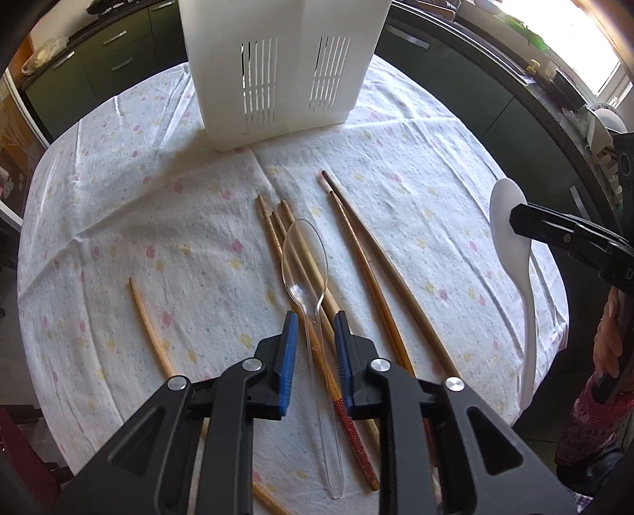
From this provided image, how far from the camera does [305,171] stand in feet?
0.601

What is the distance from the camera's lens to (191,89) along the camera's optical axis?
0.212 meters

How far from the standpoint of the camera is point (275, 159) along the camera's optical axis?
18.4cm

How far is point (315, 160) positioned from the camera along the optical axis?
0.619 ft

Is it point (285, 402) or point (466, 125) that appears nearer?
point (285, 402)

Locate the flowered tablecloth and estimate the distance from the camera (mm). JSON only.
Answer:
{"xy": [159, 222], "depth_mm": 153}

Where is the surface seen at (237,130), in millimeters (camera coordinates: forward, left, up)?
(165, 61, 101)

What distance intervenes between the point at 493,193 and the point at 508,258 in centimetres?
3.8

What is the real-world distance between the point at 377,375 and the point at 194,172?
0.188 meters

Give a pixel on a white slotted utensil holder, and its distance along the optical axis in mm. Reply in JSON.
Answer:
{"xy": [277, 67], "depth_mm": 125}

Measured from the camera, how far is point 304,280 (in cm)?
15.3

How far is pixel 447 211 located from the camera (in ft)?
0.633

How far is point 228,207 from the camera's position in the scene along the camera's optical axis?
0.164m

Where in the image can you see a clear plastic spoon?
(307,273)

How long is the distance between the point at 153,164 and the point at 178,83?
155 millimetres

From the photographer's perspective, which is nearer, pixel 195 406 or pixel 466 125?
pixel 195 406

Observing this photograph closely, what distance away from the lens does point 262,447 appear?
115mm

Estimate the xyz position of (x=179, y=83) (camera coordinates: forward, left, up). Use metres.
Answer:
(0.218, 0.176, 0.229)

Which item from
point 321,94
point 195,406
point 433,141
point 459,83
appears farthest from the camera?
point 459,83

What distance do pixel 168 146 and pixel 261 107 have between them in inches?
3.91
